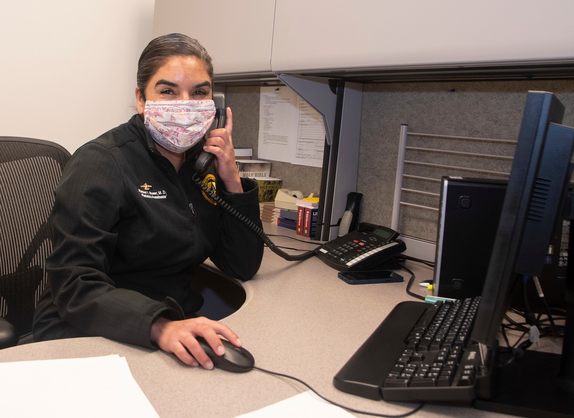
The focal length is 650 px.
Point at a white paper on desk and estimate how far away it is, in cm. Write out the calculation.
Location: (299, 409)
Opposite edges: (235, 417), (353, 415)
Size in pixels = √((353 − 235)² + (417 − 415)²) = 118 px
True size ≈ 15.0 cm
Distance = focal length × true size / size in pixels = 650 × 15.0 / 118 = 82.6 cm
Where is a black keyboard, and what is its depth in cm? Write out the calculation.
Location: (418, 355)
Opposite edges: (333, 382), (476, 344)
Size in pixels = √((476 − 333)² + (382 − 344)²) = 148 px
True size ≈ 20.4 cm
Distance = focal length × true size / size in pixels = 650 × 20.4 / 148 = 89.6 cm
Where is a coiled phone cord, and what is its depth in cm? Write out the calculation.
Location: (250, 224)
Opposite edges: (191, 178), (302, 259)
Size in pixels = √((302 − 191)² + (259 − 178)²) = 137 px
True size ≈ 27.3 cm
Distance = focal length × true size / size in pixels = 650 × 27.3 / 137 = 129.5 cm
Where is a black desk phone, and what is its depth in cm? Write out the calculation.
Location: (361, 249)
Opposite edges: (318, 257), (401, 240)
Size in pixels = √((401 − 318)² + (257 − 240)²) = 85 px
True size ≈ 17.7 cm
Distance = focal length × true size / size in pixels = 650 × 17.7 / 85 = 135.4 cm
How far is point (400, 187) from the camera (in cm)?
149.2
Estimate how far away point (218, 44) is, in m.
1.568
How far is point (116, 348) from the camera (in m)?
0.936
